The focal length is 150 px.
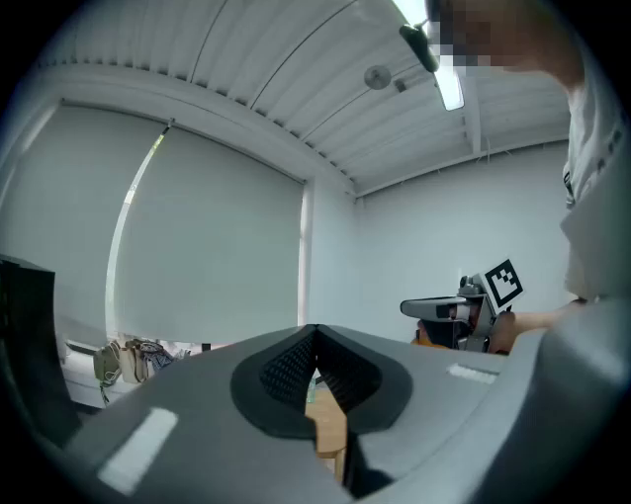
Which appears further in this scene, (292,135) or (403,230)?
(403,230)

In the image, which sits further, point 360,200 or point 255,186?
point 360,200

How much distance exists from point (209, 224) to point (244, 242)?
1.156 ft

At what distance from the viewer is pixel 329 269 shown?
1.791m

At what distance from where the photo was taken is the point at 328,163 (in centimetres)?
191.8

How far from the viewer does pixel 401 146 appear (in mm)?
1561

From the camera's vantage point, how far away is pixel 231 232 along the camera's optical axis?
1239 millimetres

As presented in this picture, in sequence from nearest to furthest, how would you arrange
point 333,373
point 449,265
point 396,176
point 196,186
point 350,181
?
point 333,373 < point 196,186 < point 449,265 < point 396,176 < point 350,181

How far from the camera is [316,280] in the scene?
1620 millimetres

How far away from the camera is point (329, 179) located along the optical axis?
1.988 metres

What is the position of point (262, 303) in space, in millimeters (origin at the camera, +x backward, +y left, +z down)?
(-1330, 501, 493)

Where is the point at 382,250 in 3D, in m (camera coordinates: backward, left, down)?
(-2.097, -0.985, -0.022)

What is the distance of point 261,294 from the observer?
133.9 cm

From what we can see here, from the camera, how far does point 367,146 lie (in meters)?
1.646

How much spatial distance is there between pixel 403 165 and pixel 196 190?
2580 millimetres

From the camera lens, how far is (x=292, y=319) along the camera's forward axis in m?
1.512

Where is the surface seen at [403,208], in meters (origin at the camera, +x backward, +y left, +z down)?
(-1.966, -1.284, -0.647)

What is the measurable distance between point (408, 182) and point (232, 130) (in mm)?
2391

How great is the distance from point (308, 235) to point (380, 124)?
5.153 ft

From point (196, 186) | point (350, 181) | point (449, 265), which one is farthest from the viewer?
point (350, 181)

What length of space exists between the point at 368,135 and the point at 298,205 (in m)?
1.237

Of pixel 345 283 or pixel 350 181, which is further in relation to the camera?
pixel 350 181

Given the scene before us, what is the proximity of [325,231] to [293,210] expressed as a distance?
47.9cm
